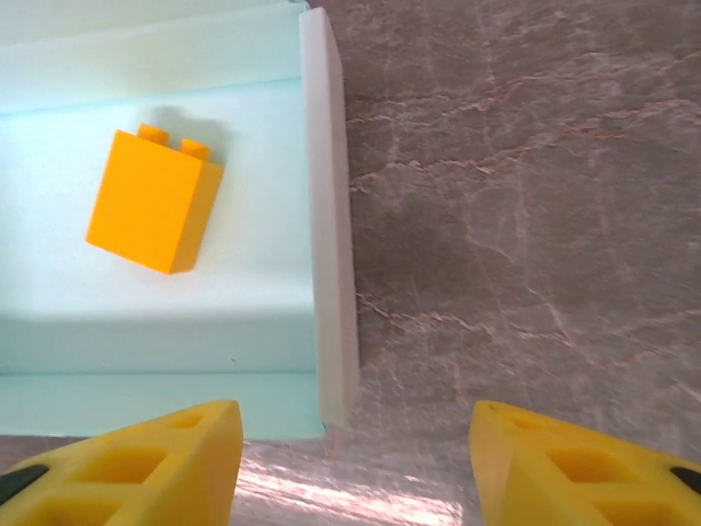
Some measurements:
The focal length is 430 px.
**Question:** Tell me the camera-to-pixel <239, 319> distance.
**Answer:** 15.1 centimetres or so.

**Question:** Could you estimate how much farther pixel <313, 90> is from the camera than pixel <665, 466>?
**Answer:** Pixel <313, 90> is farther by 3.5 centimetres.

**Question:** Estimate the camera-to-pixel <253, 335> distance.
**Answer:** It's roughly 15.0 centimetres from the lens.

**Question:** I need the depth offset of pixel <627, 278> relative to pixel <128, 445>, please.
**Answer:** 5.9 centimetres farther.

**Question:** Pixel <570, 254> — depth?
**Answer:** The camera is 13.3 centimetres from pixel <570, 254>.

